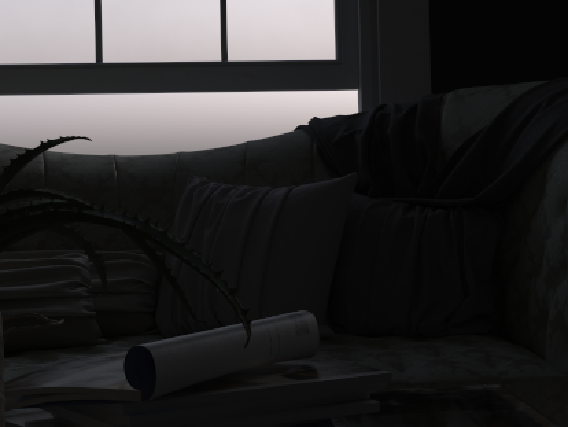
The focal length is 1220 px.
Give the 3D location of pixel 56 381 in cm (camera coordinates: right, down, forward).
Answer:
(-24, 18, 130)

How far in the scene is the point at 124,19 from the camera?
4213 millimetres

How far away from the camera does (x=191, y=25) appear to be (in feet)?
13.9

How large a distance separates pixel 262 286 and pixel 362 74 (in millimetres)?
1255

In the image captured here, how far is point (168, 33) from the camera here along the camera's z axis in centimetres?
422

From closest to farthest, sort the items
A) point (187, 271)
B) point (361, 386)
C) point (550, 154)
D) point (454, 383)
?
point (361, 386)
point (454, 383)
point (550, 154)
point (187, 271)

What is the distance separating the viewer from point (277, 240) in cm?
321

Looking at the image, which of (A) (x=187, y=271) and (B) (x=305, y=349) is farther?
(A) (x=187, y=271)

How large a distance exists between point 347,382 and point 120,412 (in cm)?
26

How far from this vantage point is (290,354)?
55.9 inches

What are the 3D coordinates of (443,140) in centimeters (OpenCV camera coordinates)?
(46, -21, 349)

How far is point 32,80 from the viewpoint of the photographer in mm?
4171

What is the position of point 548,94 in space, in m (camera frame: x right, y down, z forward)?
(0.72, -0.32, 3.27)

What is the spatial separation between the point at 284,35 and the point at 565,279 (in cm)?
174

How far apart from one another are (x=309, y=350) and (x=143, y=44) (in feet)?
9.55

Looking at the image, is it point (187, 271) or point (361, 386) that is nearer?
point (361, 386)

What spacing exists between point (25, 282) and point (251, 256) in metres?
0.58

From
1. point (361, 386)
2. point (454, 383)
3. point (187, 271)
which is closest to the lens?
point (361, 386)

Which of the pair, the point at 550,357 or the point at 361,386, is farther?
the point at 550,357

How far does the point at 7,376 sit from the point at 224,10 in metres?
1.86

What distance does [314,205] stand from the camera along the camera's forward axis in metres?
3.25

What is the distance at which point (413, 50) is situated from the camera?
4168 millimetres

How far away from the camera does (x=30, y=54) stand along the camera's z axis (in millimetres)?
4198
